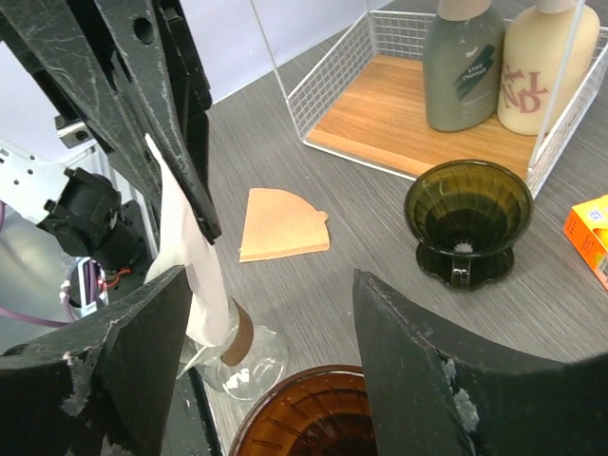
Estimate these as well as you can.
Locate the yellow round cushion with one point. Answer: not in this picture
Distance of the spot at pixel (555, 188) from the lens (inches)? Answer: 18
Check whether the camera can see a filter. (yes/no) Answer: yes
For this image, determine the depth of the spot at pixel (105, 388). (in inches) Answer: 3
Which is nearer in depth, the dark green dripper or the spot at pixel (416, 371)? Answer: spot at pixel (416, 371)
